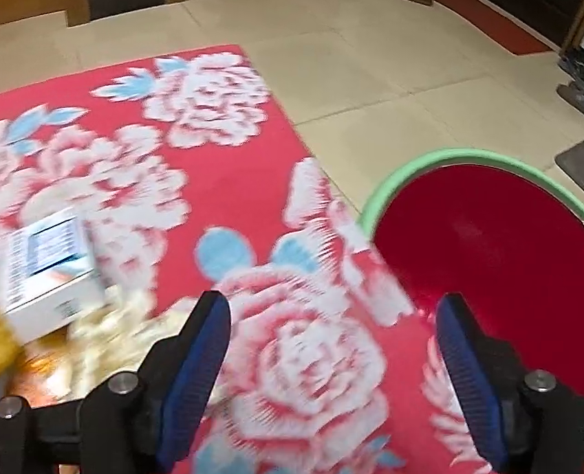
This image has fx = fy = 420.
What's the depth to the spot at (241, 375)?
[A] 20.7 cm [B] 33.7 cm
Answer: A
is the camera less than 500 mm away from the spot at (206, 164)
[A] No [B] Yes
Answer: B
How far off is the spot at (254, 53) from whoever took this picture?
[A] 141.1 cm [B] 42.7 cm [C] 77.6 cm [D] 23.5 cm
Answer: A
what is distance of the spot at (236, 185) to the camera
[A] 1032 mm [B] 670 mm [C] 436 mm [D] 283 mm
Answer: D
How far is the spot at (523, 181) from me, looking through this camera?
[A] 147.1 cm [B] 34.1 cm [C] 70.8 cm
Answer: B
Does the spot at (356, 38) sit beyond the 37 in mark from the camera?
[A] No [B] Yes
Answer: B
